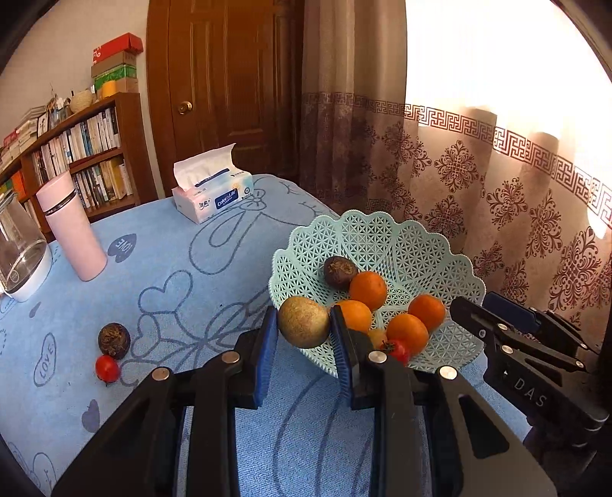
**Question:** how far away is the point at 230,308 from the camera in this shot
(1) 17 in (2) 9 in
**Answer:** (2) 9 in

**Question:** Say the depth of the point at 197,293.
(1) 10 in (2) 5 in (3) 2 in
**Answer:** (1) 10 in

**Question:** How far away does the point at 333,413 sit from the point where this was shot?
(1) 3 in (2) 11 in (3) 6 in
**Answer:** (3) 6 in

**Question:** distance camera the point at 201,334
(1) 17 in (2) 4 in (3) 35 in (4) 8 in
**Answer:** (4) 8 in

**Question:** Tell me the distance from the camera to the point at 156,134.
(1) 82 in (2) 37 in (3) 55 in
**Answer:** (2) 37 in

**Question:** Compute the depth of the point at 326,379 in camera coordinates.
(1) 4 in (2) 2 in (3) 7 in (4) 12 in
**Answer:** (3) 7 in

